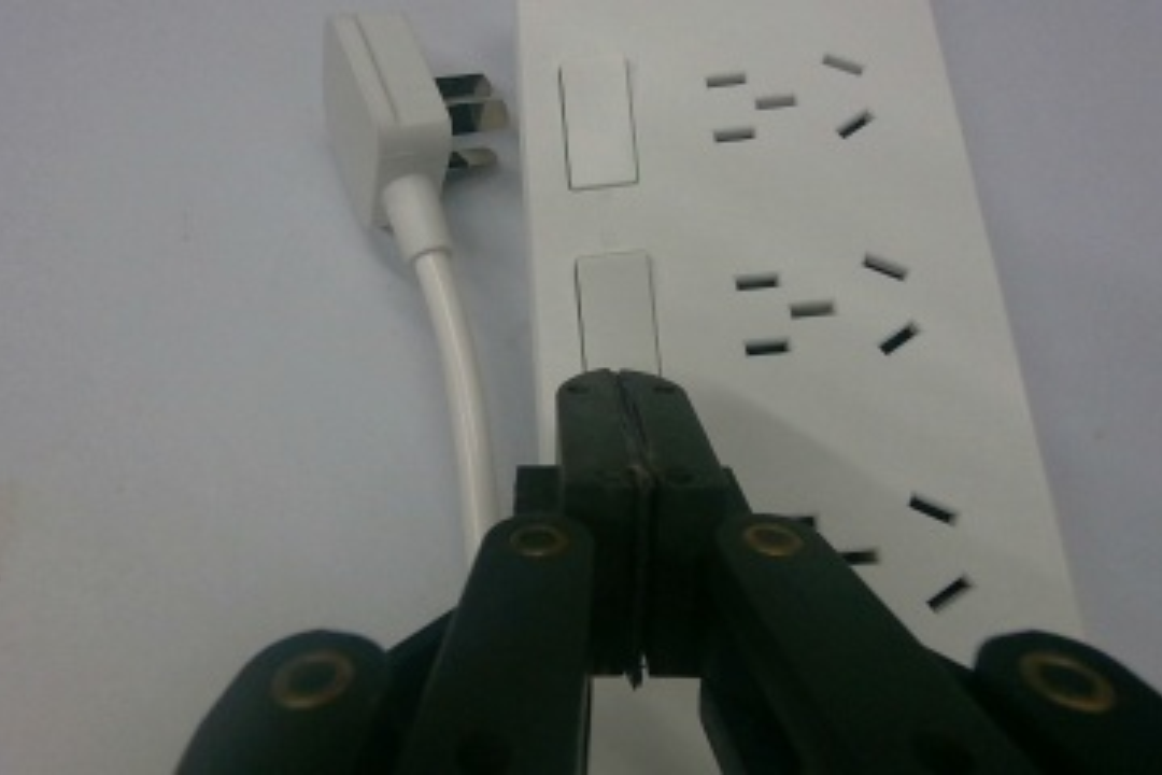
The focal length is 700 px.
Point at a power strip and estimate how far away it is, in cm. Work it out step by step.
Location: (763, 256)
Opposite edges: (536, 379), (995, 273)
Span in the image = √((995 − 536)² + (379 − 273)²) = 471 px
Real span ≈ 8.6 cm
Depth = focal length × real span / span in the image = 700 × 8.6 / 471 = 12.8 cm
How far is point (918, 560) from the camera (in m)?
0.115
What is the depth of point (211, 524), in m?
0.156
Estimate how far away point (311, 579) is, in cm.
15.1
